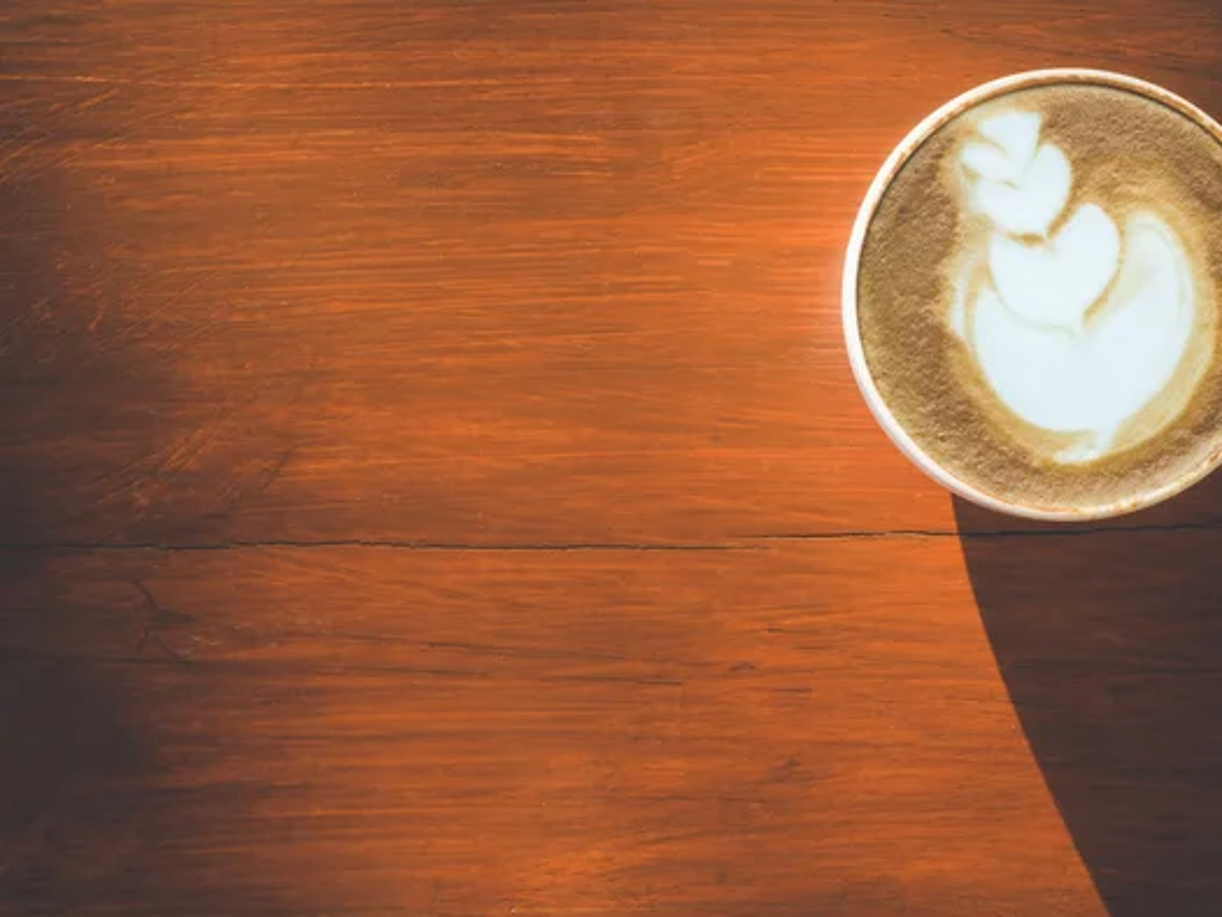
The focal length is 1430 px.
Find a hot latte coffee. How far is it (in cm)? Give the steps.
Location: (1069, 296)
Endpoints: (939, 464), (1204, 119)
Size in the image = √((1204 − 939)² + (464 − 119)²) = 435 px
Actual size ≈ 9.2 cm
Distance from the camera = focal length × actual size ÷ size in the image = 1430 × 9.2 ÷ 435 = 30.2 cm
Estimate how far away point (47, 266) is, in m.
0.35
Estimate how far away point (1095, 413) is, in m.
0.30
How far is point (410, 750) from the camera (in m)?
0.35
